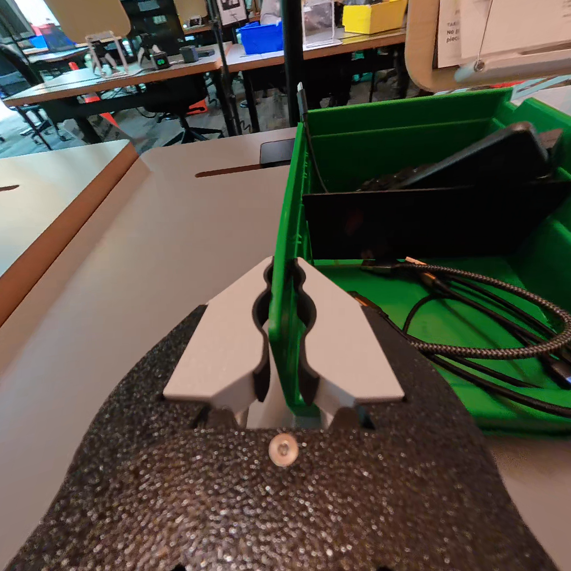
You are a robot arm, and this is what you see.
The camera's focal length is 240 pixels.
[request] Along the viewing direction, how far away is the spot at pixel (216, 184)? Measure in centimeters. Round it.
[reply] roughly 40 cm
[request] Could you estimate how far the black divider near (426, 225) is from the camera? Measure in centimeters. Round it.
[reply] roughly 21 cm
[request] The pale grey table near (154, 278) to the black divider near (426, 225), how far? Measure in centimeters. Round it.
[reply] roughly 28 cm
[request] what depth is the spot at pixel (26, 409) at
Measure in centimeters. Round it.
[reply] roughly 19 cm
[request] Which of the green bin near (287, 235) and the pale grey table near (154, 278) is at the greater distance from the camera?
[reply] the pale grey table
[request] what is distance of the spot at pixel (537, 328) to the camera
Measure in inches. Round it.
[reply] roughly 7 in
